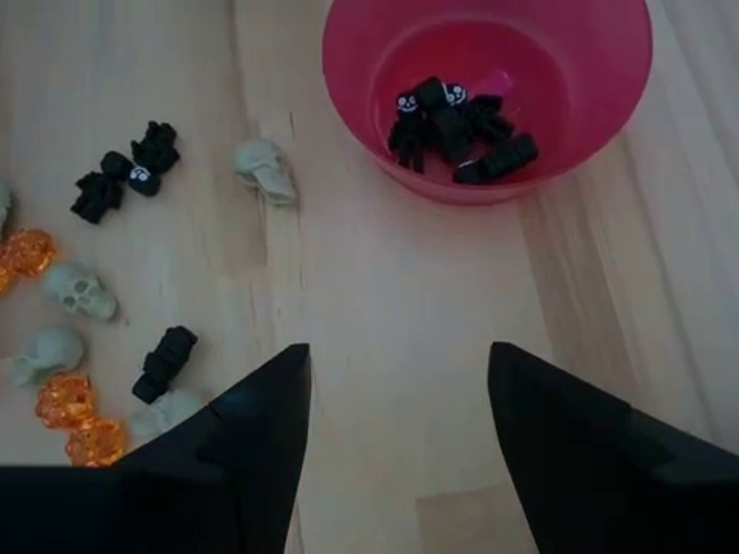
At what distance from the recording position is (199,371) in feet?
0.71

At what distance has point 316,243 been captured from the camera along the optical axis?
22.3 centimetres

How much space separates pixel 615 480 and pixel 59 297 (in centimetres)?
22.1

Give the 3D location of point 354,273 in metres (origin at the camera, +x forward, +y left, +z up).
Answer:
(0.219, 0.007, 0.002)

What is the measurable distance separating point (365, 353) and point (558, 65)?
6.00 inches

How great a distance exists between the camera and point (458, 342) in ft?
0.69

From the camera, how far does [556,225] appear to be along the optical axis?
0.21 meters

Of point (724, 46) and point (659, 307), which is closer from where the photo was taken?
point (659, 307)

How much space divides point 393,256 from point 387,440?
0.08m

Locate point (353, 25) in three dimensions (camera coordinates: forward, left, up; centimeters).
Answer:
(20.7, 0.7, 10.4)

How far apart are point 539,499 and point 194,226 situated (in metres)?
0.19

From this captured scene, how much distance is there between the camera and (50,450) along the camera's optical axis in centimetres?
21.4

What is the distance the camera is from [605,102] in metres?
0.20

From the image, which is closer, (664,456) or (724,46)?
(664,456)

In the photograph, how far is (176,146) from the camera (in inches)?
9.45

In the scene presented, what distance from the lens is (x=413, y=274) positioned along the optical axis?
216mm

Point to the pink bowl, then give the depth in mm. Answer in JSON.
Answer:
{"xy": [576, 108], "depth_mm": 219}
